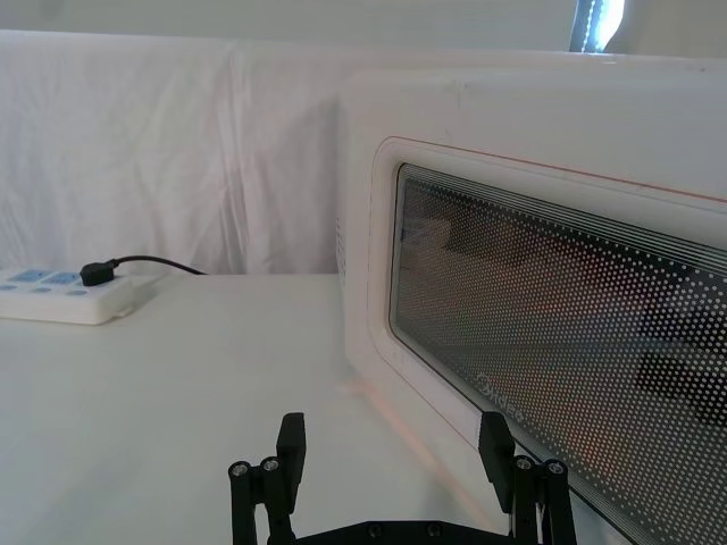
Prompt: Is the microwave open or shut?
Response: Shut

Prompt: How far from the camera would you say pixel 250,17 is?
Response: It's 75.8 cm away.

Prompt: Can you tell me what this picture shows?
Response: A black two-fingered gripper reaches over a white surface beside a white microwave, with a power strip with a black plug in it on the left and a pale cloth hanging behind.

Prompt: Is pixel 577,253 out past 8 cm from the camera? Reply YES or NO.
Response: YES

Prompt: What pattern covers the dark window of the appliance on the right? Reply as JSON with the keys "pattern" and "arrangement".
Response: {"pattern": "small dots", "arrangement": "a regular grid"}

